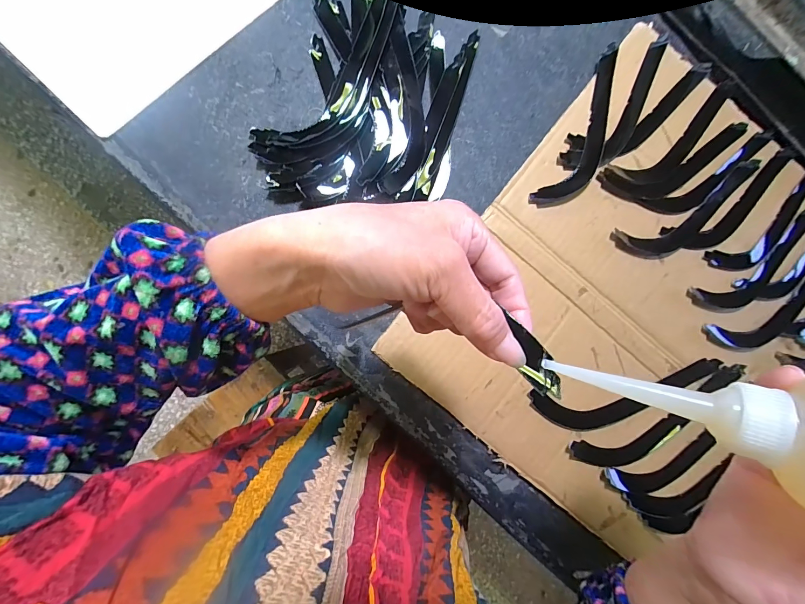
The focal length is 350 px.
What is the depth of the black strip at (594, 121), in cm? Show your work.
Endpoints: (617, 46), (536, 205)
Real size: about 18.7 cm
Size in the image = sqrt((617 - 536)^2 + (205 - 46)^2) = 178 px
Distance = focal length * real size / size in the image = 350 * 18.7 / 178 = 36.8 cm
